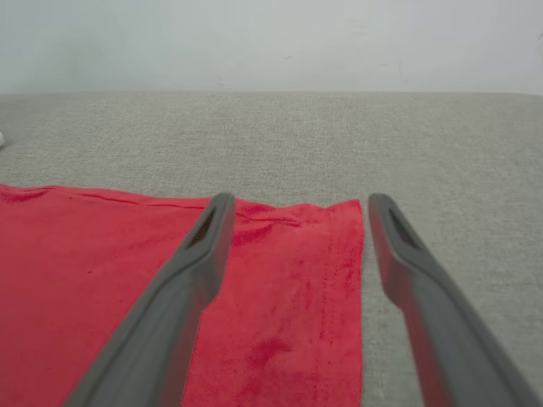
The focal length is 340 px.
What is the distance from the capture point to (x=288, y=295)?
0.550 ft

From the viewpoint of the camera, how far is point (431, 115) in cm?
29.3

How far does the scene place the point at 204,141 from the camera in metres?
0.28

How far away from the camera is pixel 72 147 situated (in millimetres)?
284

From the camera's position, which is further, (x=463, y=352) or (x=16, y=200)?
(x=16, y=200)

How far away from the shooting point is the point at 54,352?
15.9 cm

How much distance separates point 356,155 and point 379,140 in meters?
0.03

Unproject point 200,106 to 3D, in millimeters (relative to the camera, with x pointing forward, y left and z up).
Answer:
(335, 69, 96)

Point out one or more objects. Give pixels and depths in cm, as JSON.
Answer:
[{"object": "wall", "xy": [271, 7], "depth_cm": 44.5}]

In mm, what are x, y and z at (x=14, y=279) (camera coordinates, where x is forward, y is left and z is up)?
(188, 136, -40)

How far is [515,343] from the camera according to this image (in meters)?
0.15

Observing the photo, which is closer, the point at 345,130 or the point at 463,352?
the point at 463,352

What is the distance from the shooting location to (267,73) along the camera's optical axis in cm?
50.9

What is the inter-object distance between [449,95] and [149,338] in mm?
365

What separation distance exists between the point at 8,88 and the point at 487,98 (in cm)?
72.6

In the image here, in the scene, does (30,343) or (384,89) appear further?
(384,89)

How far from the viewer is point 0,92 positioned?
23.43 inches

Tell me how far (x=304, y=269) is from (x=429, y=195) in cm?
10.1
